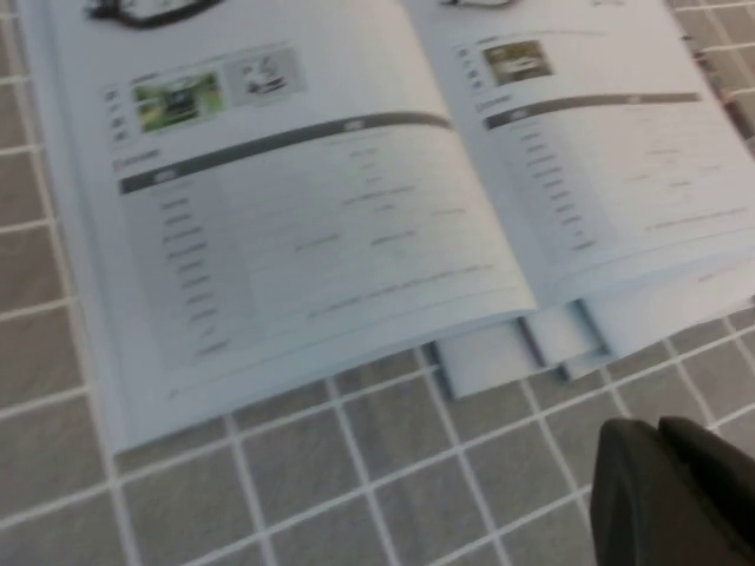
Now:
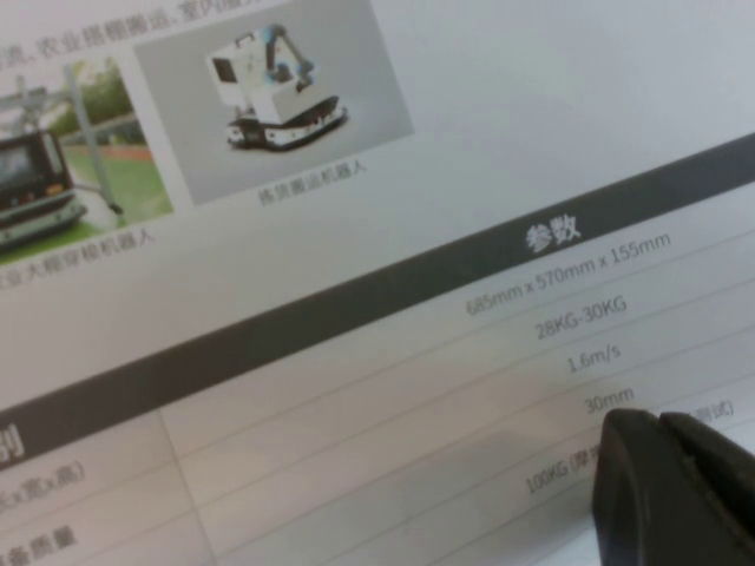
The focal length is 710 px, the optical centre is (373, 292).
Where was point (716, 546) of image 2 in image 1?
on the gripper
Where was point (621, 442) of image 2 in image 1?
on the gripper
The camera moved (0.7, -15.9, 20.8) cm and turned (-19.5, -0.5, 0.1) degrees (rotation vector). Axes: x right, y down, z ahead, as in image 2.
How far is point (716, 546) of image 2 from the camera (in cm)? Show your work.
Match in image 1: it moves with the camera, so can't triangulate
Depth: about 7.5 cm
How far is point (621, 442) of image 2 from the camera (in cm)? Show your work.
Match in image 1: it moves with the camera, so can't triangulate
Depth: about 10.2 cm
